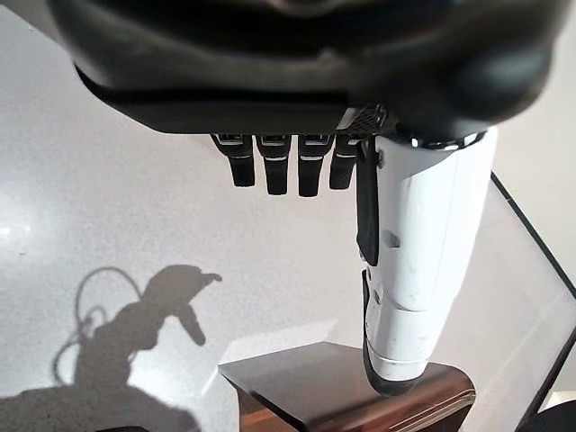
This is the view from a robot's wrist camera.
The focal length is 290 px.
Tell me the distance from the viewpoint to the surface at (506,395). Tell me briefly. -> The camera depth at the surface at (506,395) is 89.3 cm.
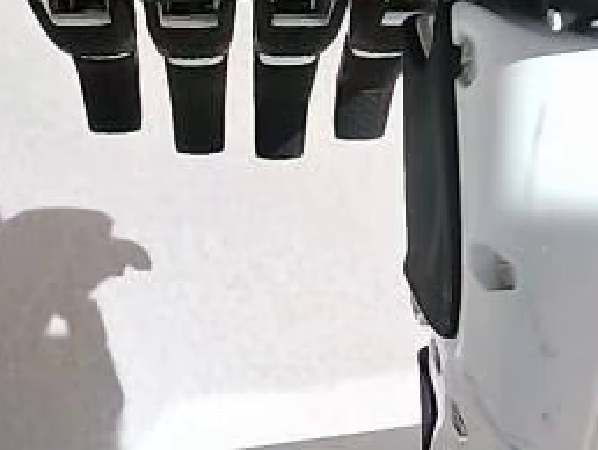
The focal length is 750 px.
Tell me the distance from the viewpoint to the surface at (242,300). Tell me briefly. -> The camera depth at the surface at (242,300) is 61.5 cm.
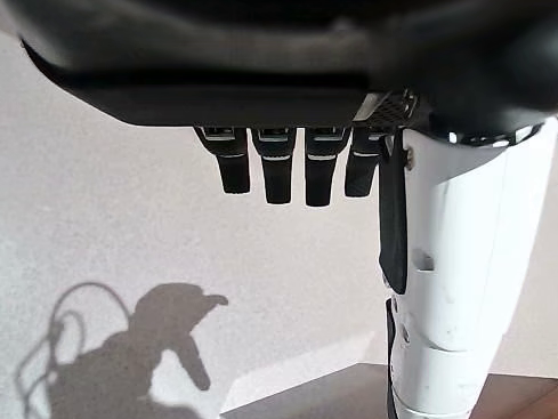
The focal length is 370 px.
Tell me the distance from the viewpoint to the surface at (316,209). Tell me briefly. -> The camera depth at the surface at (316,209) is 75.0 cm.
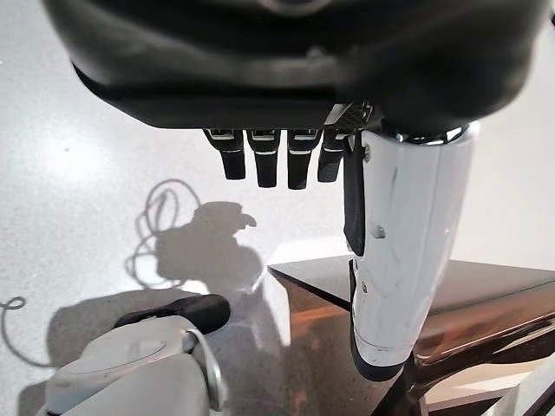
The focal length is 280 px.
Tell me the distance from the viewpoint to the surface at (86,321). Tell me briefly. -> The camera depth at the surface at (86,321) is 43.3 cm.
